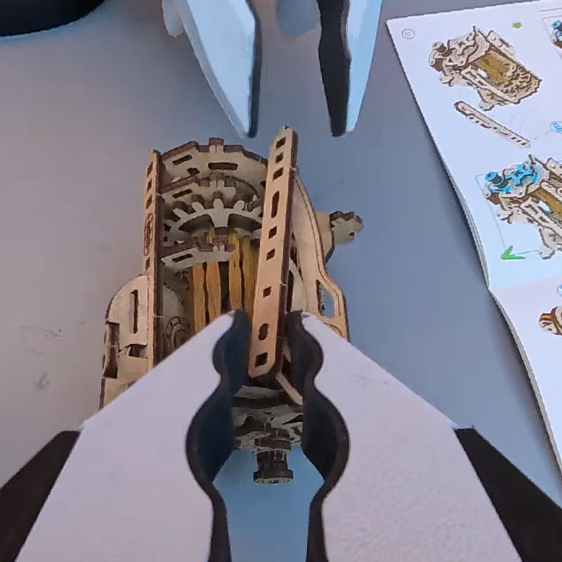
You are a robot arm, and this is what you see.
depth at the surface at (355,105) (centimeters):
19
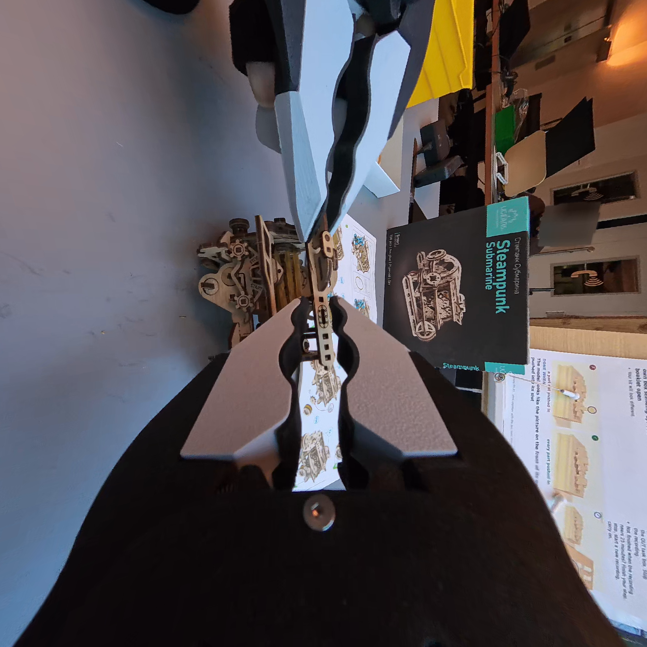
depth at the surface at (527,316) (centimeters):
29
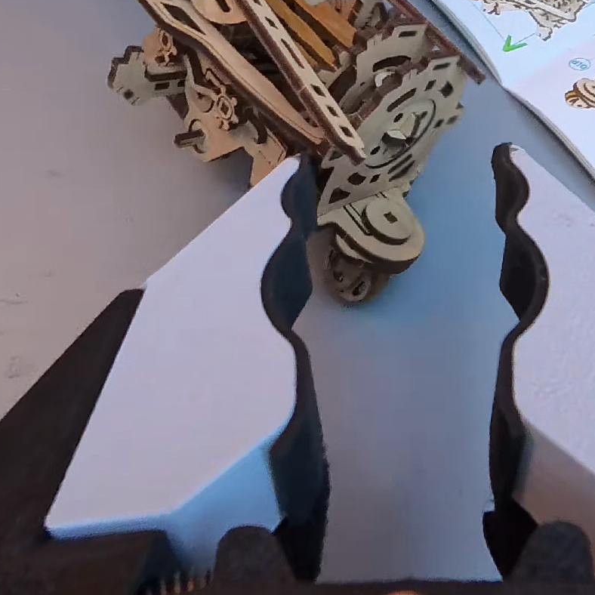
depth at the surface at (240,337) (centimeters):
9
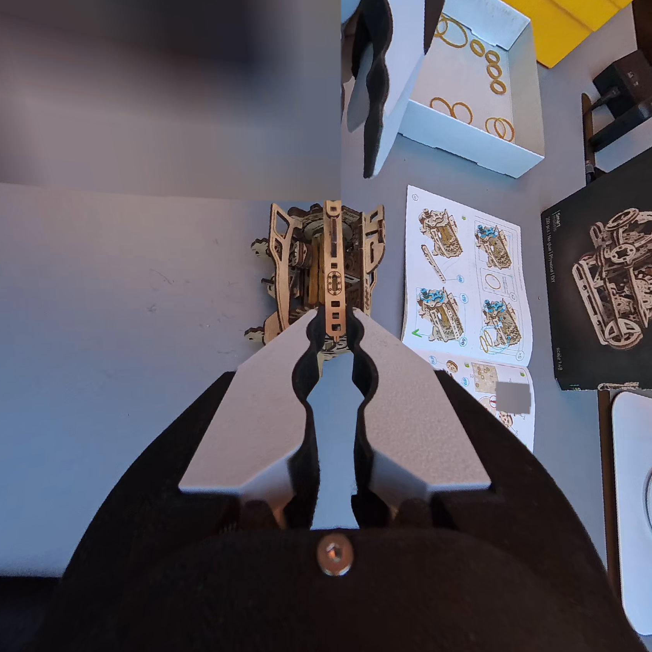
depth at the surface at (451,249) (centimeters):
29
